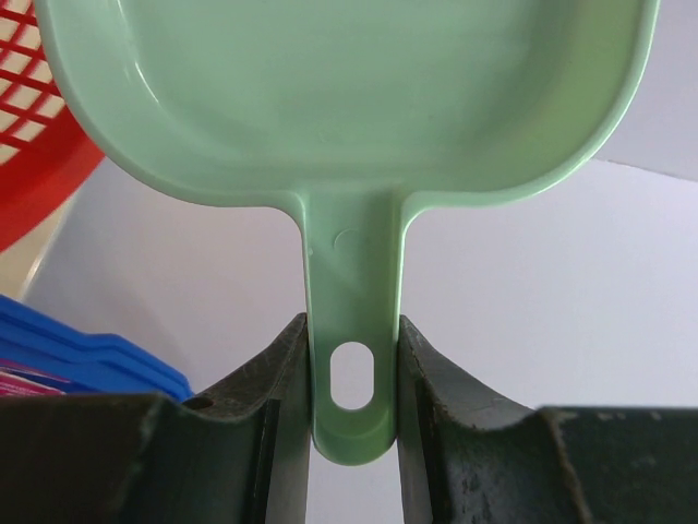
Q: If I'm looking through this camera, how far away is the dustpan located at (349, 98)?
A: I'd say 12.7 cm.
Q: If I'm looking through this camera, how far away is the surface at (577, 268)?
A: I'd say 42.6 cm.
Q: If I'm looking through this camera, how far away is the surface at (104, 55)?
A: I'd say 11.0 cm.
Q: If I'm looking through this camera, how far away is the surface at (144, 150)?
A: I'd say 11.0 cm.
